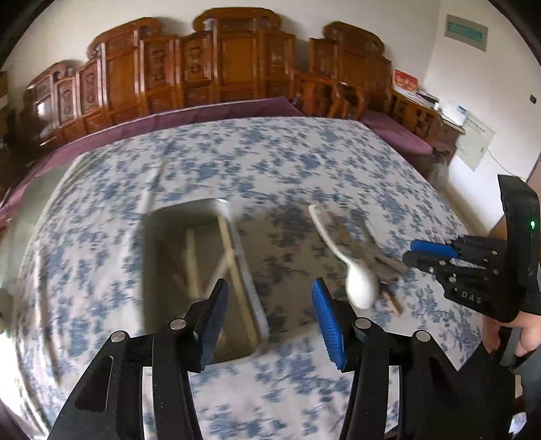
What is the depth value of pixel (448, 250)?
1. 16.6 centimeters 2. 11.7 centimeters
1.
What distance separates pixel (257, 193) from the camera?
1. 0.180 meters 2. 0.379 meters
2.
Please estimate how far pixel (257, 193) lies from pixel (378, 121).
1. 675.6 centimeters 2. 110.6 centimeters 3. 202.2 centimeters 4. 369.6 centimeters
2.
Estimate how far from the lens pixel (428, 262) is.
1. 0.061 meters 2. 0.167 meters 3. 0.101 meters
2.
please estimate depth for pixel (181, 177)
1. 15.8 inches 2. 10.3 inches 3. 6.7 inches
1.
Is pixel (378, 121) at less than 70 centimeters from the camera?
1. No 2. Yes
1.
